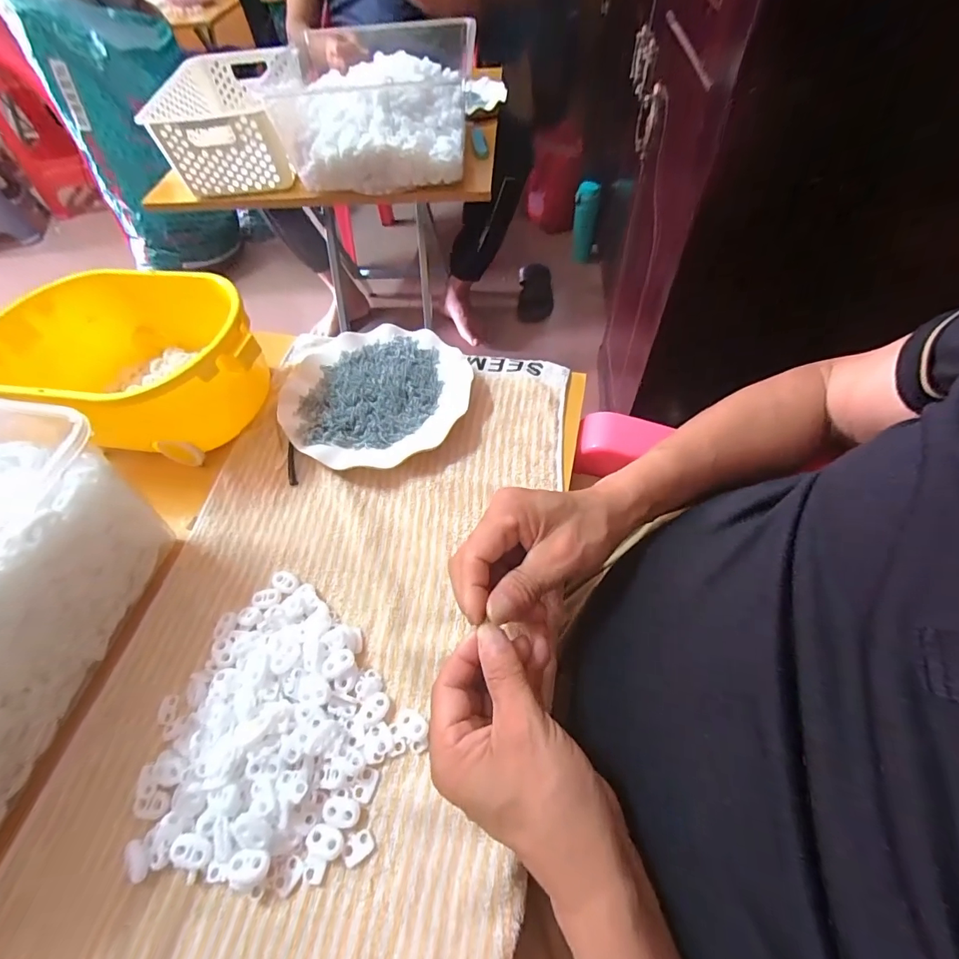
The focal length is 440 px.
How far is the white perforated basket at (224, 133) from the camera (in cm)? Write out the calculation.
Opposite edges: (135, 117), (293, 184)
True span ≈ 30.0 cm
Span in the image = √((293 − 135)² + (184 − 117)²) = 172 px
Depth = focal length × true span / span in the image = 440 × 30.0 / 172 = 76.7 cm
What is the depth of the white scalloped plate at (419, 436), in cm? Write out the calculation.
Opposite edges: (278, 394), (471, 394)
True span ≈ 19.8 cm
Span in the image = 471 − 278 = 193 px
Depth = focal length × true span / span in the image = 440 × 19.8 / 193 = 45.1 cm
